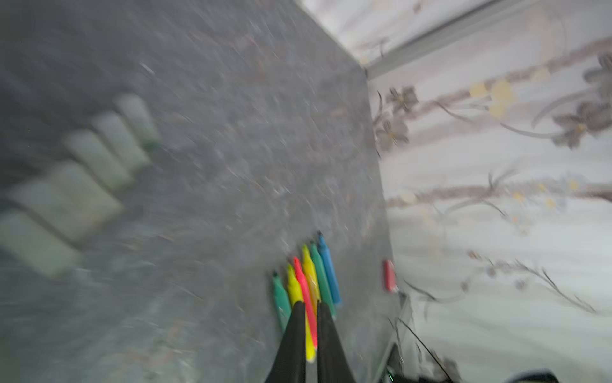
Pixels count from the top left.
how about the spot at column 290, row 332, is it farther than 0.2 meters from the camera Nope.
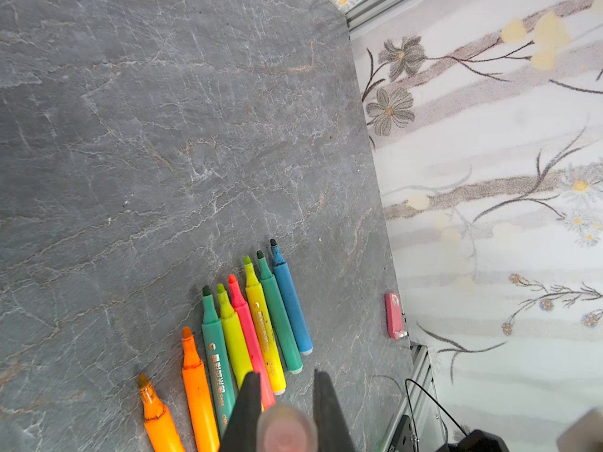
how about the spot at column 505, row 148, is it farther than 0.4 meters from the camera Yep.
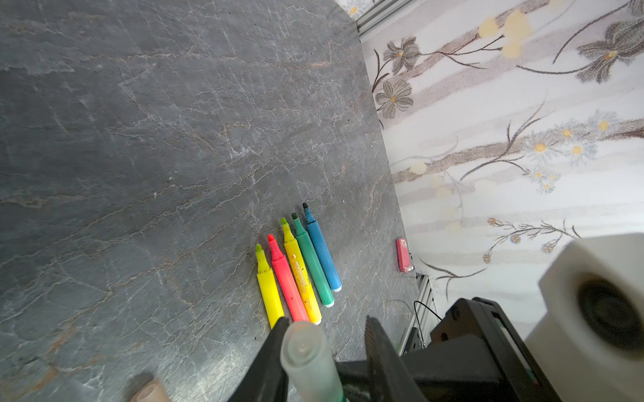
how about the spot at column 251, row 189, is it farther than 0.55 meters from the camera Nope.
